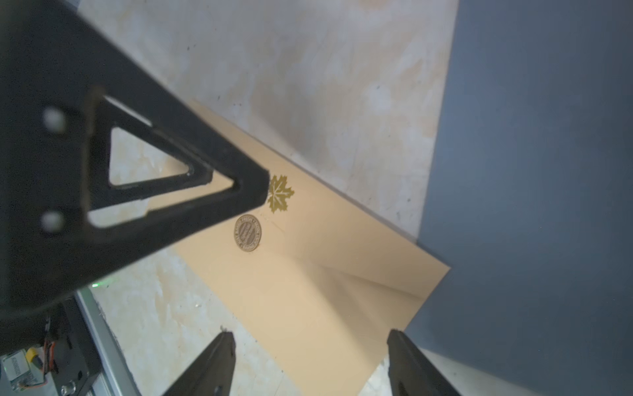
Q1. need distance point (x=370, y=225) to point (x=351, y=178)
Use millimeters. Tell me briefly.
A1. Point (x=370, y=225) and point (x=351, y=178) sit about 27 mm from each other.

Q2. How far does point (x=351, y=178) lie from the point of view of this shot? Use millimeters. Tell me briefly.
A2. The distance between the lens and point (x=351, y=178) is 129 mm.

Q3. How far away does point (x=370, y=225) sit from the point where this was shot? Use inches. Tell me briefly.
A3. The z-distance from the camera to point (x=370, y=225) is 4.9 in.

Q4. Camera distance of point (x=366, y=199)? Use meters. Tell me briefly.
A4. The depth of point (x=366, y=199) is 0.125 m.

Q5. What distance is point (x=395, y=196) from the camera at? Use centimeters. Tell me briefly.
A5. Point (x=395, y=196) is at a depth of 12.0 cm.

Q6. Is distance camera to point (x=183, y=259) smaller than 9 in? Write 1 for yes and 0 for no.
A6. 1

